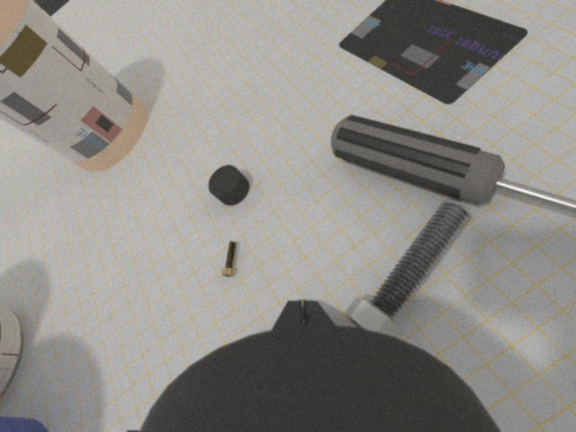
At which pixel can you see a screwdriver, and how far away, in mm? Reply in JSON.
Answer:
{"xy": [431, 162], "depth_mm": 140}

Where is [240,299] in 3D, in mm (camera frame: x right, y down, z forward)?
(-23, 41, 171)

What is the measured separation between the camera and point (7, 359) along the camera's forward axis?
201 mm

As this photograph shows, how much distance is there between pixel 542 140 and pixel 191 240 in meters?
0.18

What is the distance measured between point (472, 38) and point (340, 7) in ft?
0.30

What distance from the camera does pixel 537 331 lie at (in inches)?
4.81

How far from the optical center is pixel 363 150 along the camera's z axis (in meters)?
0.16

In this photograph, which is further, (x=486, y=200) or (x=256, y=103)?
(x=256, y=103)

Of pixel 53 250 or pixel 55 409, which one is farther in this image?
pixel 53 250

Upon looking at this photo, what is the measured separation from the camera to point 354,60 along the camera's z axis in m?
0.21

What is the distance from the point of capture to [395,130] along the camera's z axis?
0.15 metres

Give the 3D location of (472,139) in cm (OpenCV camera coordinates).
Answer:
(8.5, -3.5, 16.0)

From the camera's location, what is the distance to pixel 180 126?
24.5cm

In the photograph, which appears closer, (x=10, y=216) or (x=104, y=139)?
(x=104, y=139)

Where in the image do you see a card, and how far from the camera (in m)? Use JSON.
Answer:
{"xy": [432, 44], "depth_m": 0.190}

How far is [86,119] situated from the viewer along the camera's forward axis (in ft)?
0.74

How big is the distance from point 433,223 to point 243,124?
0.14 m

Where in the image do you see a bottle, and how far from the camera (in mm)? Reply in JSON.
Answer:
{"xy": [63, 91], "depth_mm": 208}

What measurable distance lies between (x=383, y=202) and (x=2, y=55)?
0.21m

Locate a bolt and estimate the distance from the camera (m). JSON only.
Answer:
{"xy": [229, 260], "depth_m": 0.178}

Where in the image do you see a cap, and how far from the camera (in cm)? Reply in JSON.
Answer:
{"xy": [229, 185], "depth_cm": 18.9}

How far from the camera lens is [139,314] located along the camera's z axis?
0.19m
